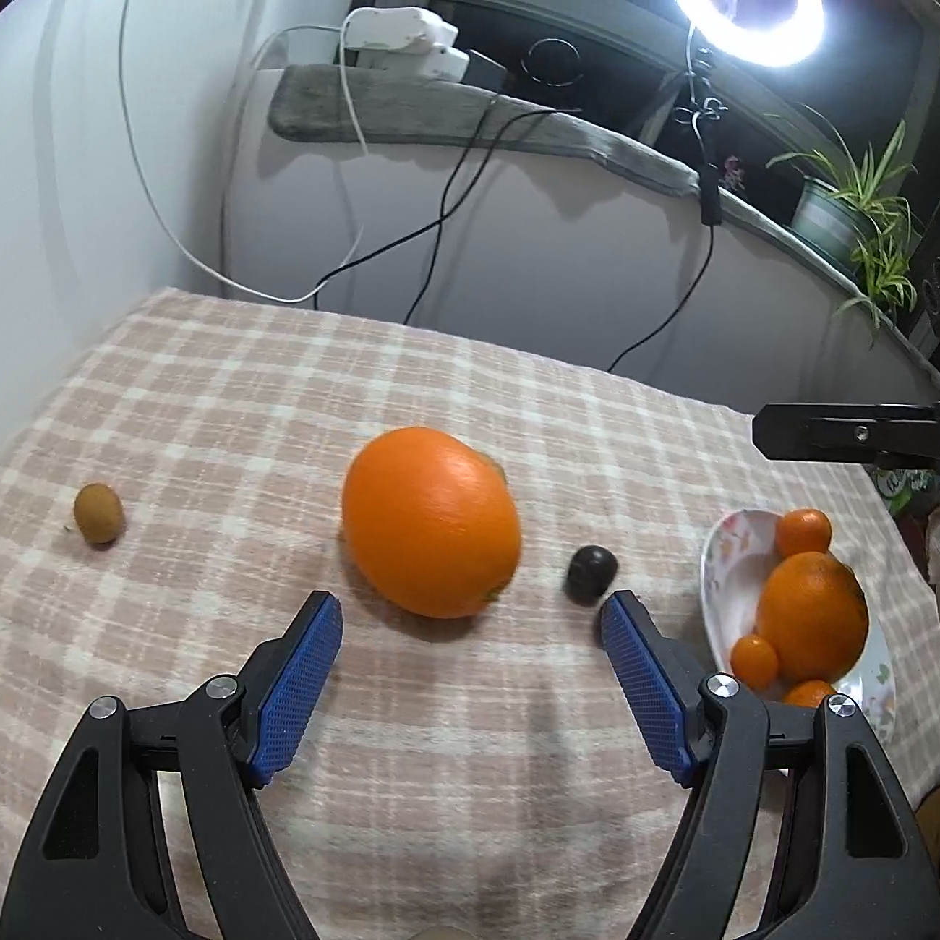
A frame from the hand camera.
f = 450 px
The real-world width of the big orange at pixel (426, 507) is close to 6.3 centimeters.
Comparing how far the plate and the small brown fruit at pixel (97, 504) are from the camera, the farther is the plate.
